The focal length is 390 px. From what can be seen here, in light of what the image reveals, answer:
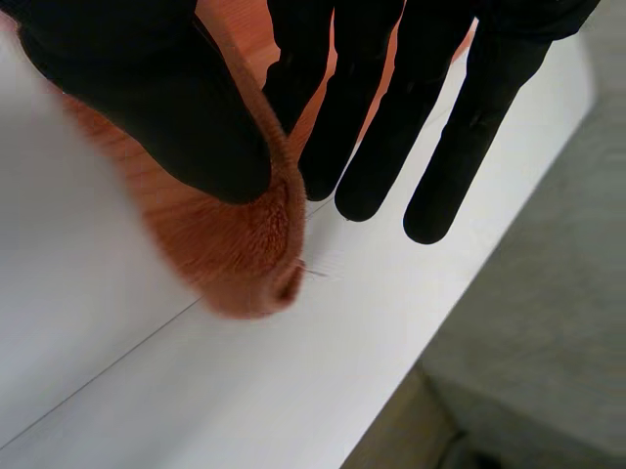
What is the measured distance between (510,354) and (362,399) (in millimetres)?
915

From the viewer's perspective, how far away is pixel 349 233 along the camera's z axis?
0.24 metres

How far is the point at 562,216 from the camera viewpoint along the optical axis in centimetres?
70.9

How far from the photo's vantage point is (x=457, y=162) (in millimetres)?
119

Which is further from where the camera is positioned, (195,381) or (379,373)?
(379,373)

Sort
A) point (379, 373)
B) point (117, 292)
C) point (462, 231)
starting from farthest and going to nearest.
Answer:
point (462, 231)
point (379, 373)
point (117, 292)

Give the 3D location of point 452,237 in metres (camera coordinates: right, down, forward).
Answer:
(0.113, 0.005, 0.305)

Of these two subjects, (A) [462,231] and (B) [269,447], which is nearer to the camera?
(B) [269,447]

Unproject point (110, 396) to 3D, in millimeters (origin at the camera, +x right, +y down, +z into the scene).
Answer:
(-80, 66, 153)

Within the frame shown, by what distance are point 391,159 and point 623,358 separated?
0.94 meters

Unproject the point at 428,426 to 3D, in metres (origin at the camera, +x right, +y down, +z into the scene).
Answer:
(0.423, 0.692, 1.354)

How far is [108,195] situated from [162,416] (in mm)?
97

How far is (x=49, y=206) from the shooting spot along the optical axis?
0.474 ft

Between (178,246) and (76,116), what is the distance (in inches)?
2.53

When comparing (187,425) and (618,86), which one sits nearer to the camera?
(187,425)

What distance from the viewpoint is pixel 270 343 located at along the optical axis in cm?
19.8

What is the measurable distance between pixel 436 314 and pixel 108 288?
0.735ft

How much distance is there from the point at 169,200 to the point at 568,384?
1.08 m

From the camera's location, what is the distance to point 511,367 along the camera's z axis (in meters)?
1.01

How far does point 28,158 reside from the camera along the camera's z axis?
0.14 meters

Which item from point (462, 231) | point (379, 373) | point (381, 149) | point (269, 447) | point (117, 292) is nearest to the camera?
point (381, 149)

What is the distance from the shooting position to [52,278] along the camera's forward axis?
143 millimetres

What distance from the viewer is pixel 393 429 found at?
1266mm
